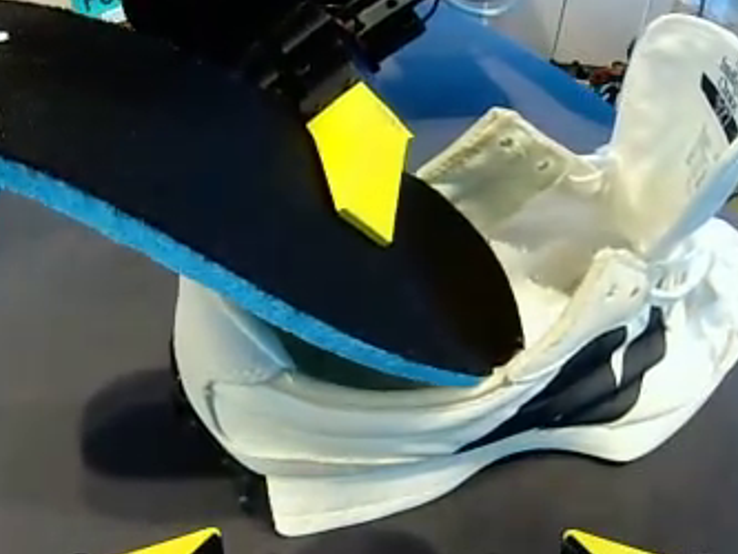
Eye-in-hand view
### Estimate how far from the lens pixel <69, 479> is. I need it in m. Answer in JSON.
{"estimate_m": 0.180}

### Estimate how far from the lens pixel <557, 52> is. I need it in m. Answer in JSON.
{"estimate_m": 2.254}

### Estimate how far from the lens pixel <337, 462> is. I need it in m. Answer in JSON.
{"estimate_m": 0.138}

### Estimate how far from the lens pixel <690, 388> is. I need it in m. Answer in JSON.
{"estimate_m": 0.167}

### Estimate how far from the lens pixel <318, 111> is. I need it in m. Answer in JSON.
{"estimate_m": 0.127}

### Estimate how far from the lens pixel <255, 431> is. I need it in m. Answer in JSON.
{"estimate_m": 0.129}

